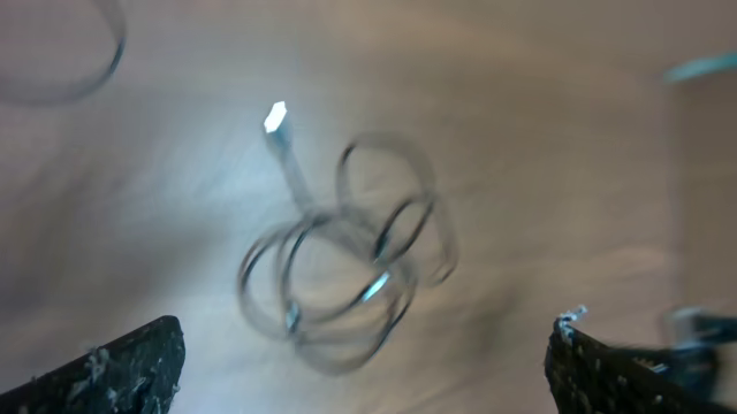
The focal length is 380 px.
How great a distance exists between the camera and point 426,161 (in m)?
0.516

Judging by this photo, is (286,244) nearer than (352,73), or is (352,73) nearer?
(286,244)

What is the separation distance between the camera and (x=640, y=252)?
0.782 meters

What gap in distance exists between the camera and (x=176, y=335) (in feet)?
0.308

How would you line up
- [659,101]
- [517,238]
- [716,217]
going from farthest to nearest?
[659,101], [716,217], [517,238]

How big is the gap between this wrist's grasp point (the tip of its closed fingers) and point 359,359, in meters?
0.400

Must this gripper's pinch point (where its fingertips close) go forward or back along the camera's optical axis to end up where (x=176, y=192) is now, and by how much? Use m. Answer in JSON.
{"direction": "forward", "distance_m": 0.272}

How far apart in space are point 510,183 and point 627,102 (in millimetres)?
389

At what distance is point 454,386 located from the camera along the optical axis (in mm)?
537

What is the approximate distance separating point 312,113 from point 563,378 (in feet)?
1.300

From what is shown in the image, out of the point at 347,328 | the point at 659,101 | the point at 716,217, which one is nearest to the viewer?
the point at 347,328

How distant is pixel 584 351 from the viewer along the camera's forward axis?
3.17 inches

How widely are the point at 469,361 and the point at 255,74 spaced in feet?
1.587

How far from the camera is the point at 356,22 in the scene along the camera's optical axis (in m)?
0.465

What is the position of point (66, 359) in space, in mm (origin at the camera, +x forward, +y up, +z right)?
(325, -133, -267)

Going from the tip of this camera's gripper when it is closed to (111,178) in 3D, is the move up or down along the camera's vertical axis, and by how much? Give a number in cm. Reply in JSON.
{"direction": "up", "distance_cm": 6.1}

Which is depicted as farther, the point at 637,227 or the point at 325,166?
the point at 637,227

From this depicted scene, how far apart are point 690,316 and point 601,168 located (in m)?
0.439

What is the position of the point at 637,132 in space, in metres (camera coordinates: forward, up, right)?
(0.780, 0.159, 0.563)

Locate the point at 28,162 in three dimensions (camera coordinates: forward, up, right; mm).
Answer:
(314, 39, -290)

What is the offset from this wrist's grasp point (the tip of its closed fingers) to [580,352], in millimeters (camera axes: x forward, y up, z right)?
(-14, 2, 47)

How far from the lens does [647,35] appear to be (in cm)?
81.3

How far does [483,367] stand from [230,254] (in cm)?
40.9

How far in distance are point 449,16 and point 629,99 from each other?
48.3 cm

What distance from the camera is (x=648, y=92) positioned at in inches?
31.71

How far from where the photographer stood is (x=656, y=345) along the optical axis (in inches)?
32.00
